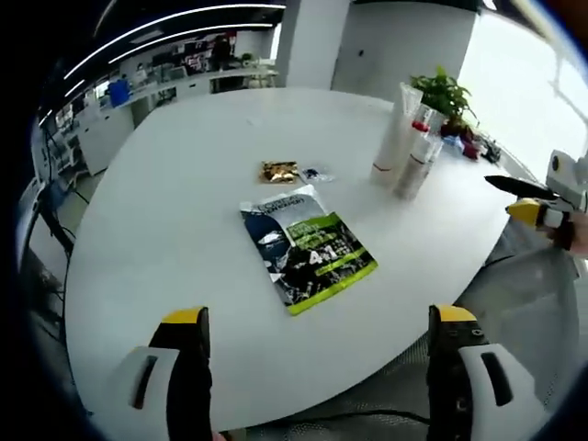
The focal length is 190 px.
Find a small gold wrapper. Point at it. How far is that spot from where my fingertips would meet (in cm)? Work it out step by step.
Where the fingertips would meet: pixel (309, 300), depth ≈ 12.4 cm
Small gold wrapper: pixel (274, 172), depth ≈ 31.8 cm
Forward = object depth - fingertip depth = 31.8 - 12.4 = 19.4 cm
Right of the fingertips ≈ -6.4 cm
Down from the fingertips ≈ -14.2 cm
Distance = √(forward² + right² + down²) = √(19.4² + (-6.4)² + (-14.2)²) = 24.9 cm
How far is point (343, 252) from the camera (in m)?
0.23
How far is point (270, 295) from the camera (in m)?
0.18
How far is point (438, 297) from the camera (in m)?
0.20
